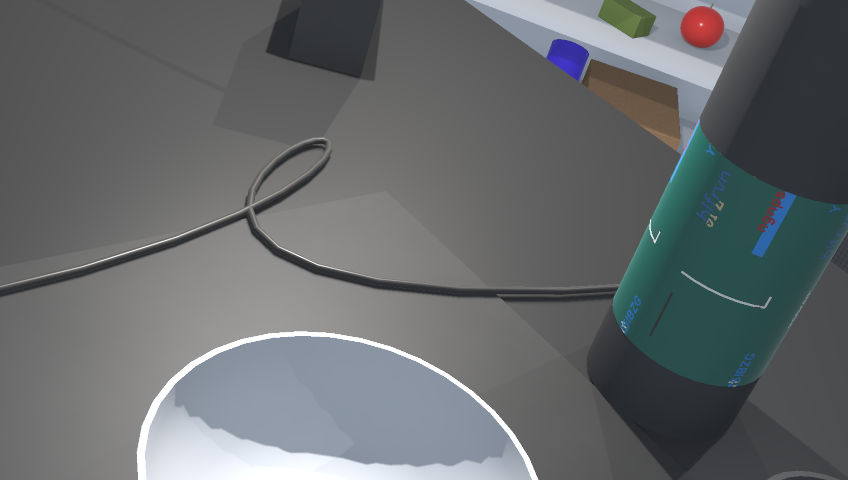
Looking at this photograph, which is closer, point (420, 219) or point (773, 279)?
point (773, 279)

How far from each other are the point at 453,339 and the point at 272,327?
0.100 meters

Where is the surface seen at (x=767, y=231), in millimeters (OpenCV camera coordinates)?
(159, -4, 514)

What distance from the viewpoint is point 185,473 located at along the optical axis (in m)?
0.453

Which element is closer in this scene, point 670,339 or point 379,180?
point 670,339

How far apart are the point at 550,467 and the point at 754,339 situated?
0.120 meters

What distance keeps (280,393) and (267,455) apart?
1.13 inches

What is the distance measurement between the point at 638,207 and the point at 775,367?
167 millimetres

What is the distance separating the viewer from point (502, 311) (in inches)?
25.05

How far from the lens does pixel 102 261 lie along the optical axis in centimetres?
56.6

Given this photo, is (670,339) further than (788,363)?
No

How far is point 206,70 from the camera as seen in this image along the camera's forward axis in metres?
0.776

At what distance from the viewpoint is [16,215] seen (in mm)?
587

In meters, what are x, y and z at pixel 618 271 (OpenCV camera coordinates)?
(0.125, 0.020, 0.711)

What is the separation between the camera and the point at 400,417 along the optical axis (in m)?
0.510

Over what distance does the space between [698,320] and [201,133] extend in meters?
0.337

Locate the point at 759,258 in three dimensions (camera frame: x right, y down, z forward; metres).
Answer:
(0.158, 0.009, 0.522)

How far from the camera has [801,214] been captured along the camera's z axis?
0.507 m

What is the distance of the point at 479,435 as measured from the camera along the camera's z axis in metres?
0.497

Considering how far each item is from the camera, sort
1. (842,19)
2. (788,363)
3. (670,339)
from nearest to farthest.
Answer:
(842,19)
(670,339)
(788,363)

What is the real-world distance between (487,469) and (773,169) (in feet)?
0.611

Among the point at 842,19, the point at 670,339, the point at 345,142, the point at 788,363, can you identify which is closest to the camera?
the point at 842,19

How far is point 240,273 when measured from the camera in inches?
23.50
